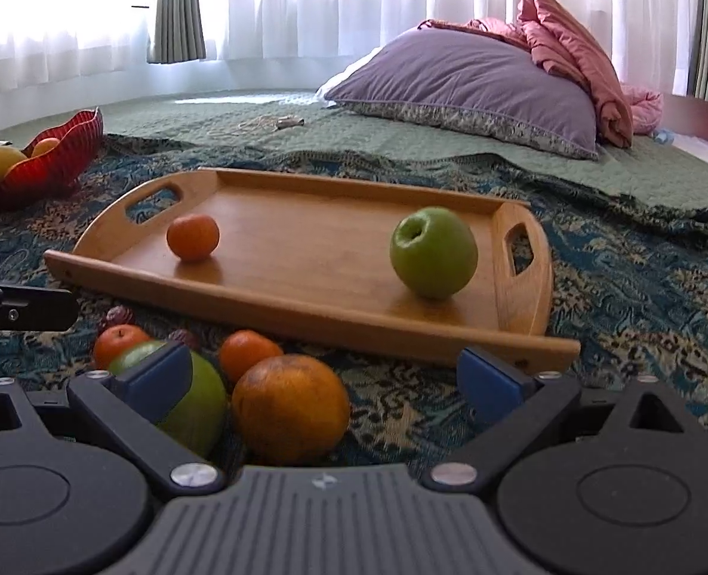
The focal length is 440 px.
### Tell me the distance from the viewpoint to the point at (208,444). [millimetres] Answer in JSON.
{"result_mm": 168}

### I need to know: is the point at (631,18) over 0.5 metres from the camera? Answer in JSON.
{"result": true}

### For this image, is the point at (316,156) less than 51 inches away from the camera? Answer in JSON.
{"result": true}

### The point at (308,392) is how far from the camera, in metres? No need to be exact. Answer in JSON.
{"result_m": 0.18}

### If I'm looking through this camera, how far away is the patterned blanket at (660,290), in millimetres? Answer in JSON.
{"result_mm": 317}

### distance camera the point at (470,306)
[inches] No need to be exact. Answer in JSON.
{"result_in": 11}

